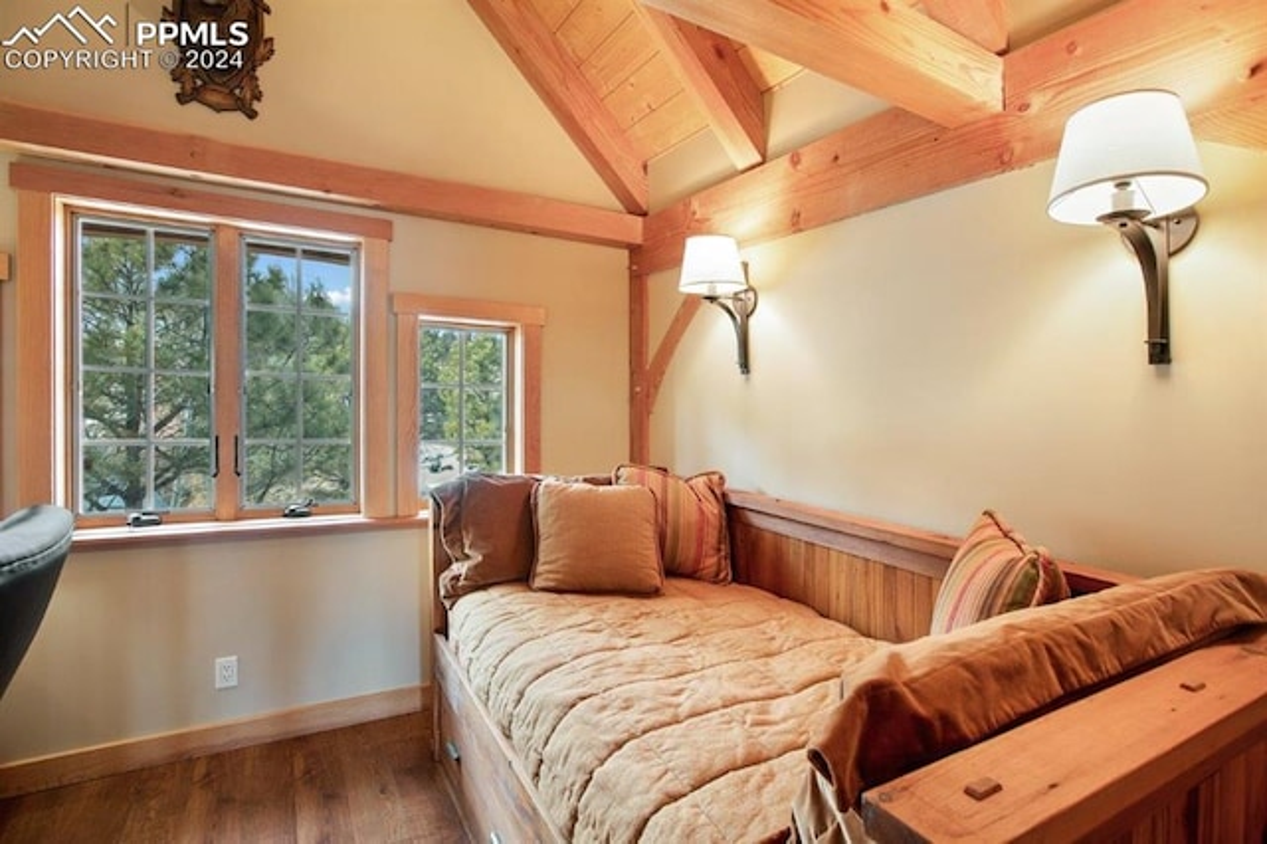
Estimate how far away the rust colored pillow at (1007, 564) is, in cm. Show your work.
Endpoints: (929, 627), (1068, 587)
Actual span ≈ 31.4 cm
Span in the image = √((1068 - 929)² + (627 - 587)²) = 145 px
Focal length ≈ 630 px
Depth = focal length × actual span / span in the image = 630 × 31.4 / 145 = 136.4 cm
